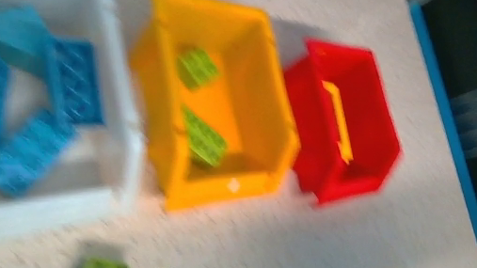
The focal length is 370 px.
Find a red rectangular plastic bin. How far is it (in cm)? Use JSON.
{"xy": [326, 176], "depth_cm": 38.9}
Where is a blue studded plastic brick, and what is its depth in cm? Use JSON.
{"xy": [27, 157], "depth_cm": 25.7}
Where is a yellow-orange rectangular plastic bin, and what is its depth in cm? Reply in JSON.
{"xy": [245, 105], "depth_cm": 38.6}
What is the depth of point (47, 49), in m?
0.257
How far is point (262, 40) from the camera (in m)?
0.359
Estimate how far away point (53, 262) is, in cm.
27.0
